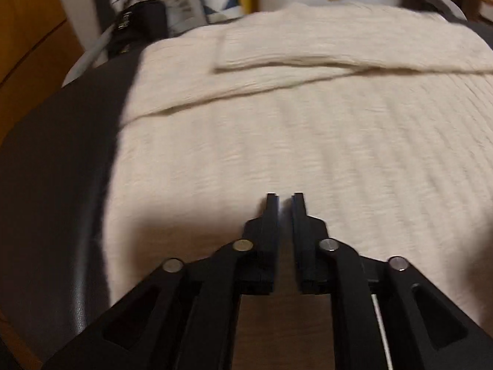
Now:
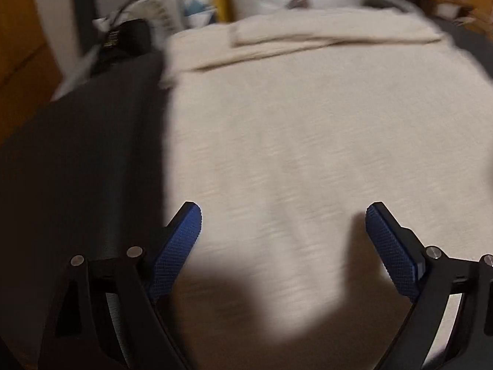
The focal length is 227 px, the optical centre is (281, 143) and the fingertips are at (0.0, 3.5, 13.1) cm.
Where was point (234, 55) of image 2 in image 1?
[208, 92]
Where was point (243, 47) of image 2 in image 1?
[226, 75]
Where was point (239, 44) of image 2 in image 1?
[221, 70]
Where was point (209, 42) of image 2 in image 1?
[190, 59]
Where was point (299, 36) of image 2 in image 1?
[308, 60]
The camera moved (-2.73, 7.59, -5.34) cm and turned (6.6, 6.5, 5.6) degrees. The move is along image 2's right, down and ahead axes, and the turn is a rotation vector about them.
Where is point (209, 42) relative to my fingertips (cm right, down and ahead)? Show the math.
Match in image 1: (190, 59)
Lens distortion: too large to triangulate
Estimated depth ≈ 28.4 cm
Right of the camera ≈ -10.0 cm
Down from the camera ≈ -14.1 cm
Offset = (right, down, depth) - fingertips = (-10.0, -14.1, 28.4) - (0.0, 3.5, 13.1) = (-10.0, -17.6, 15.3) cm
Between the fingers? no
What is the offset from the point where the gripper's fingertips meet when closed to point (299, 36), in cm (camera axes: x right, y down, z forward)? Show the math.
Match in image 1: (308, 60)
Lens distortion: too large to triangulate
Estimated depth ≈ 27.3 cm
Right of the camera ≈ 2.3 cm
Down from the camera ≈ -13.9 cm
Offset = (right, down, depth) - fingertips = (2.3, -13.9, 27.3) - (0.0, 3.5, 13.1) = (2.3, -17.4, 14.2) cm
Between the fingers? no
